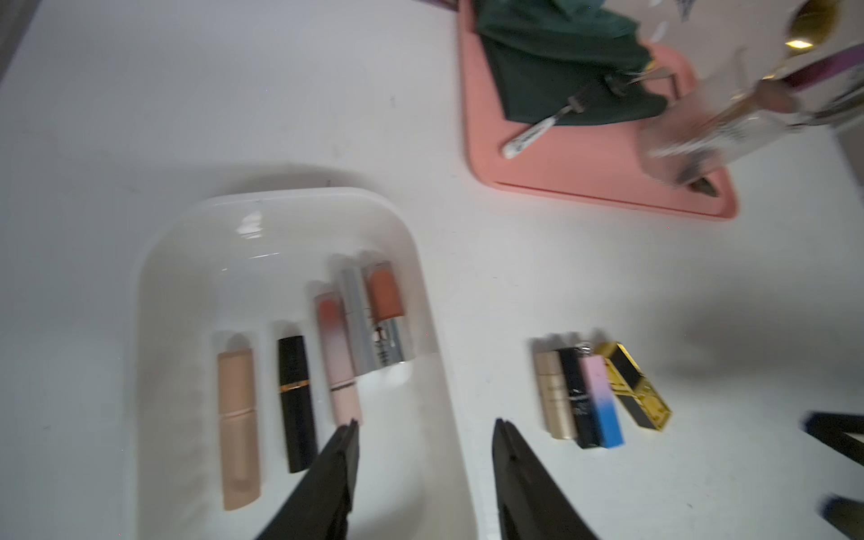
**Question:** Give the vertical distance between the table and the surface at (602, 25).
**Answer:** 2.5 cm

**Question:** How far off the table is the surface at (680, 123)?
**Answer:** 5.4 cm

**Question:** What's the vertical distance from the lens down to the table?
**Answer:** 25.2 cm

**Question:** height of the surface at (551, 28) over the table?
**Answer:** 1.9 cm

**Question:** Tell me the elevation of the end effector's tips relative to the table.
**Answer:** 14.9 cm

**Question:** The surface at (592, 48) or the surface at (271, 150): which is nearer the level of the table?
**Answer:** The surface at (271, 150)

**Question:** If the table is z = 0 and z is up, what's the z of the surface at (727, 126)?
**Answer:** 8.8 cm

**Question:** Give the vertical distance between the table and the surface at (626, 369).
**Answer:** 2.3 cm

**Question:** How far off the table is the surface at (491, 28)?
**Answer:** 2.1 cm

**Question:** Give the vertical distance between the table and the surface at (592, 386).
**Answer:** 2.0 cm

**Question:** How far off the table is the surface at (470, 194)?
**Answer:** 0.0 cm

